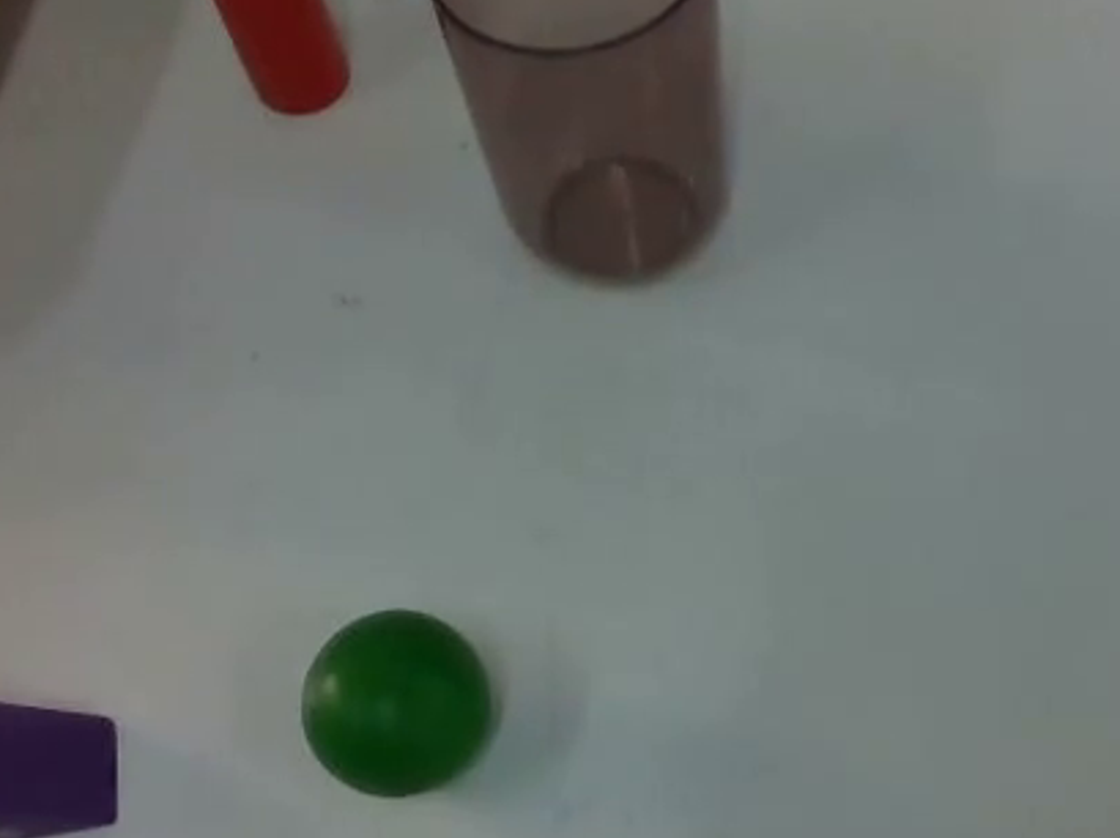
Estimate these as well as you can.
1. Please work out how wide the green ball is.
4.4 centimetres
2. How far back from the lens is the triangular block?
39.5 centimetres
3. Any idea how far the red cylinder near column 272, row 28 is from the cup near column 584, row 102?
13.1 centimetres
